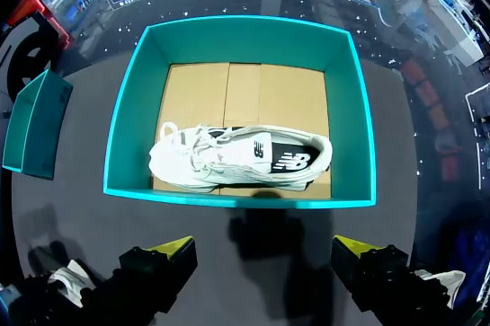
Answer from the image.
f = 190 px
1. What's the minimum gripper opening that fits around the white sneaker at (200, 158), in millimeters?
About 75 millimeters, judging by the image.
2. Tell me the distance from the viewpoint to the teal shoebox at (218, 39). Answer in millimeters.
I'd say 287 millimeters.
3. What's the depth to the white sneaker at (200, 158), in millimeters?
Around 256 millimeters.
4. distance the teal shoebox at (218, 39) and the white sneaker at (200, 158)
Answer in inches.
I get 9 inches.
